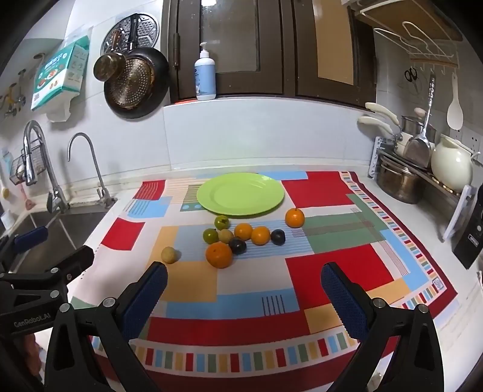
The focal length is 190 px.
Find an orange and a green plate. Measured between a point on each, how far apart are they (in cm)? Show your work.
Orange: at (219, 255), depth ≈ 27.0 cm
Green plate: at (234, 194), depth ≈ 48.2 cm
Offset across the image ≈ 10.7 cm
Depth offset = 48.2 - 27.0 = 21.2 cm
Straight-line distance = √(offset across the image² + depth offset²) = √(10.7² + 21.2²) = 23.7 cm
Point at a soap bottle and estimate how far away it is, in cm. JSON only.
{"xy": [205, 82], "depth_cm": 42.8}
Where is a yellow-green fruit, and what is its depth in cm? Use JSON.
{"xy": [225, 236], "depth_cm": 32.4}
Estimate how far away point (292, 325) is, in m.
0.198
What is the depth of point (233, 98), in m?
0.467
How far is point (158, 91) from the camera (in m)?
0.394
